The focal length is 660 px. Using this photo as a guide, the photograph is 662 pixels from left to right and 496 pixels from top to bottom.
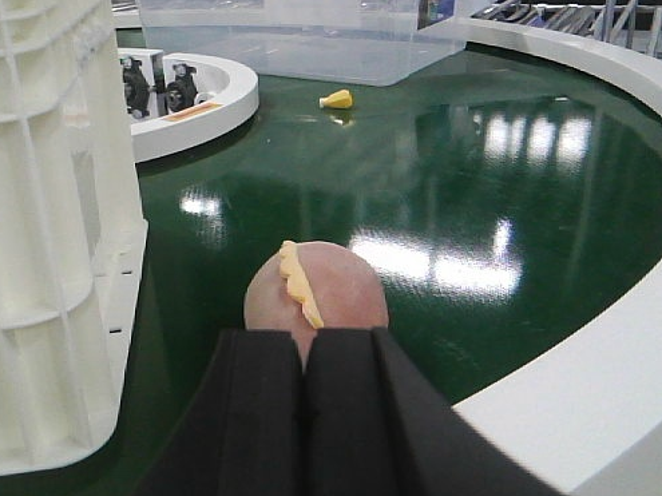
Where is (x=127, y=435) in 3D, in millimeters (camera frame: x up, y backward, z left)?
(-93, -335, 101)

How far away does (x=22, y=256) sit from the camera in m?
0.28

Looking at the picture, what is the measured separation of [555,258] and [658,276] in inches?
4.70

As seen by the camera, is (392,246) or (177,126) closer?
(392,246)

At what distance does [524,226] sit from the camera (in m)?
0.53

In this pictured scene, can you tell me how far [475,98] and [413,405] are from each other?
2.790ft

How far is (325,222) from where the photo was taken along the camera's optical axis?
544mm

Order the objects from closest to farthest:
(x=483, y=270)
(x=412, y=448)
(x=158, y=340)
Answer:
1. (x=412, y=448)
2. (x=158, y=340)
3. (x=483, y=270)

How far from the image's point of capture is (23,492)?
1.007 feet

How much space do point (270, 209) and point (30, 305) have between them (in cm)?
30.0

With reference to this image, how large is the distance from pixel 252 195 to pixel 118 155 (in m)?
0.14

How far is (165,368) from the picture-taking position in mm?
380

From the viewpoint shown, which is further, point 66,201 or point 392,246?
point 392,246

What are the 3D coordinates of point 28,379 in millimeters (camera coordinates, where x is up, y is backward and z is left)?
(-60, -303, 137)

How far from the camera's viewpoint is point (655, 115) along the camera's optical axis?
0.79m

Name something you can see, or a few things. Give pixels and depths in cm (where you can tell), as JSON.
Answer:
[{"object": "clear lidded bin", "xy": [302, 15]}, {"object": "small yellow scrap", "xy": [339, 100], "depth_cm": 91.1}]

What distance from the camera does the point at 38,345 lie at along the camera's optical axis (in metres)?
0.30

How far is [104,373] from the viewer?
1.080ft
